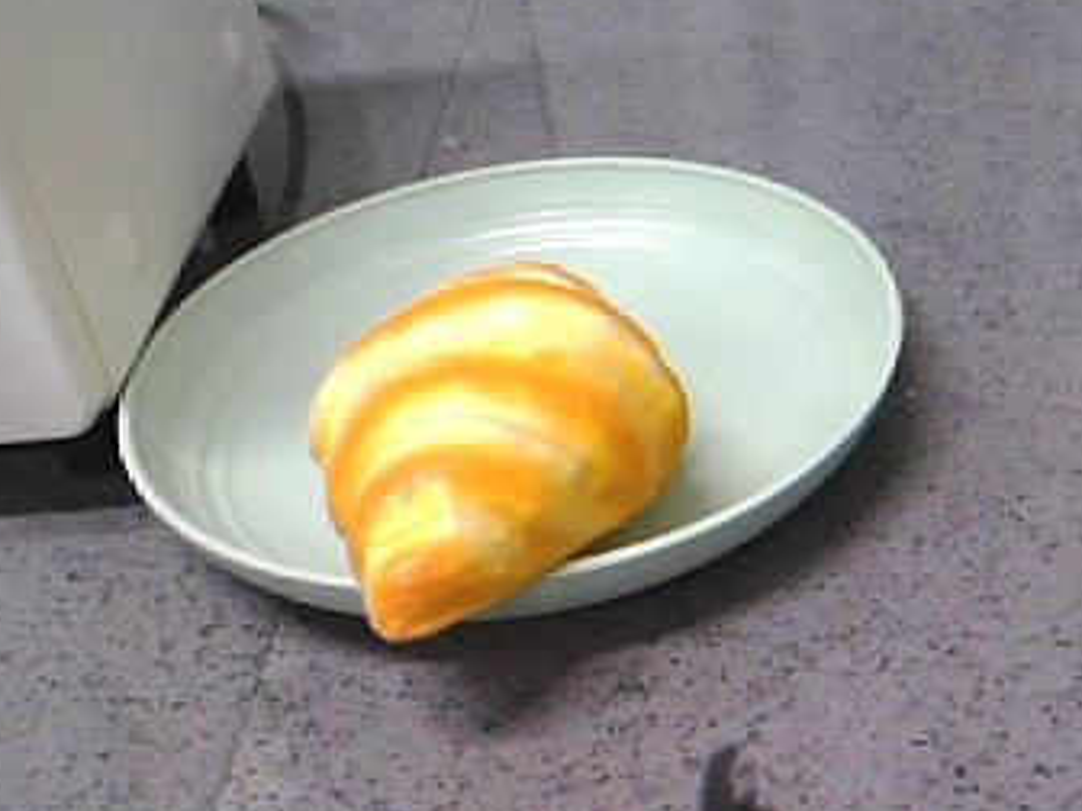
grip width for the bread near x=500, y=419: 3 in
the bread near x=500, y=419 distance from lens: 12 in
